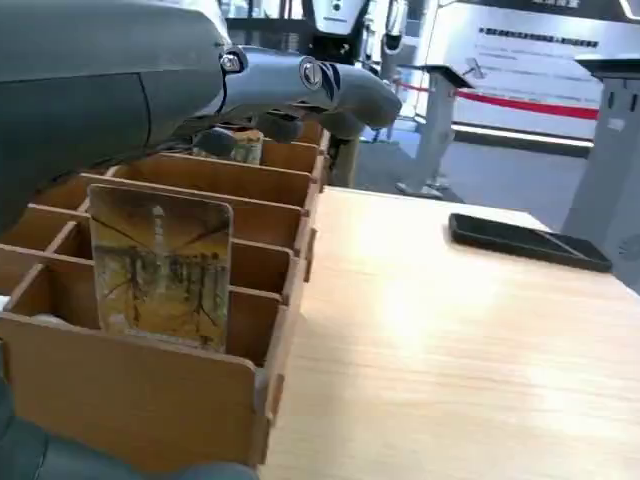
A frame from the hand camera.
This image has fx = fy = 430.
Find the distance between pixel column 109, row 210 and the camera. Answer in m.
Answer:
Roughly 0.146 m
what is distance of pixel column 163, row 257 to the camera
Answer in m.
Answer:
Roughly 0.153 m
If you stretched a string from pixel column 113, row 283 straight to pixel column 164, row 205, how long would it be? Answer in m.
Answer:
Roughly 0.040 m
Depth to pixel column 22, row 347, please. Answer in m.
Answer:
Roughly 0.140 m
